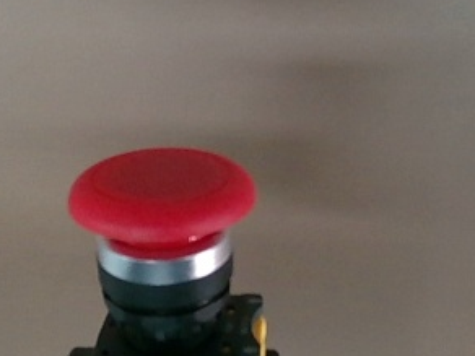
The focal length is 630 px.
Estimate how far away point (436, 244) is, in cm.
37.6
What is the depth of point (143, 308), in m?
0.131
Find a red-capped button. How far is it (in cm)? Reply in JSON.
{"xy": [155, 200], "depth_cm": 12.9}
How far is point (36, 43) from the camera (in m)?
0.363
